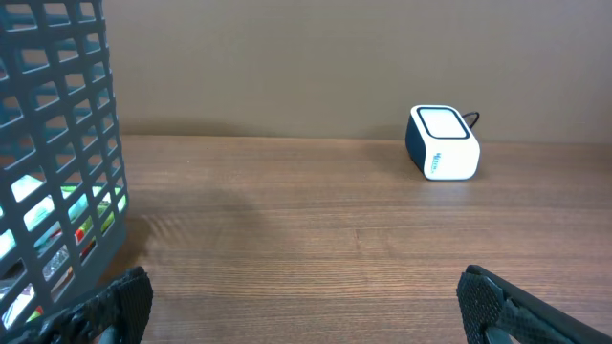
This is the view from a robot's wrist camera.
Is the gripper going to be short of the grey basket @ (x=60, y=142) even after moving 80 mm in the direction it points?
Options: Yes | No
Answer: Yes
What is the lateral distance, with direction, from the gripper tips to the grey basket?
Options: 178 mm to the left | 178 mm to the right
Answer: 178 mm to the left
